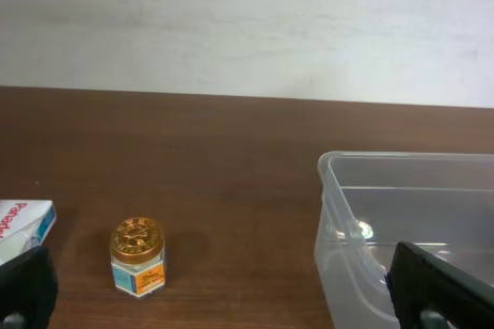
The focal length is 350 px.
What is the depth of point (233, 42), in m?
0.587
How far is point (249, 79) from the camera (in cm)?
61.9
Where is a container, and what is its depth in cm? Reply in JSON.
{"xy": [475, 205], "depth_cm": 30.7}
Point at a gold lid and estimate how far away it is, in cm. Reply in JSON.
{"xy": [138, 235], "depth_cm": 26.2}
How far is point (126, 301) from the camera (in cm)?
26.9
